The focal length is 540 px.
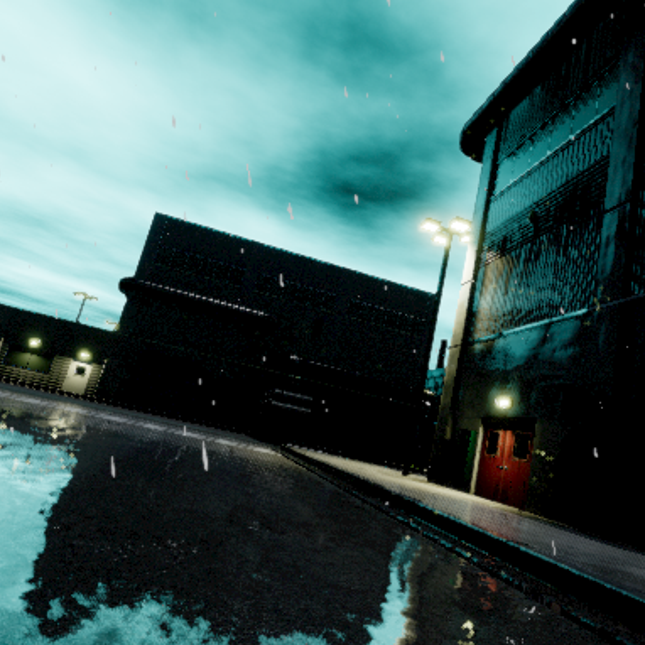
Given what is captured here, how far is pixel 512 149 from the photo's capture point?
64.4 feet

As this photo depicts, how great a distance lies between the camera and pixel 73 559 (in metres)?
3.13

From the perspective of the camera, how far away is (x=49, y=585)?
268cm

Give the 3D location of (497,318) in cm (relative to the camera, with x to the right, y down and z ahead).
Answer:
(583, -17, 1744)

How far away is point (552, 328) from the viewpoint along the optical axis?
14.2 metres

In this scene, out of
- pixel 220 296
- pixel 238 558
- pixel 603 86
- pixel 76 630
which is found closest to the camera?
pixel 76 630

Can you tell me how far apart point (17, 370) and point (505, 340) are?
36415 mm

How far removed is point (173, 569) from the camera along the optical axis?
332 cm

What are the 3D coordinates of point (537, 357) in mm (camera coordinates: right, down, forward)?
(5989, 925, 14546)

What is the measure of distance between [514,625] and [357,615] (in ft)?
4.11

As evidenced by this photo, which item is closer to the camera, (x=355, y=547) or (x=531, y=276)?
(x=355, y=547)

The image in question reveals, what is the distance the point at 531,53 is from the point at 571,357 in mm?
10152

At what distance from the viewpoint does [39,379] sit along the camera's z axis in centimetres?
4057

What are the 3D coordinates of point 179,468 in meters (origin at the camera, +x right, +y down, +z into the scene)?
(-2.21, 2.28, 8.80)

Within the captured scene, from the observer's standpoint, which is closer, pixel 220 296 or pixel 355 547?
pixel 355 547

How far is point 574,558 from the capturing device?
5872 mm

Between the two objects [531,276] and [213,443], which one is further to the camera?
[213,443]

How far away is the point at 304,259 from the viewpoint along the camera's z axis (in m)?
45.9

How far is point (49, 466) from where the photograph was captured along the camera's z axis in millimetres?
6196

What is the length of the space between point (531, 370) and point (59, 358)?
119 feet

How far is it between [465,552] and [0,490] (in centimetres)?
452

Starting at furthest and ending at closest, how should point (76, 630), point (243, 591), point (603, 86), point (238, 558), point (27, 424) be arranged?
point (603, 86) → point (27, 424) → point (238, 558) → point (243, 591) → point (76, 630)

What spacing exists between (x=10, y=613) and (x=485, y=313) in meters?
17.6
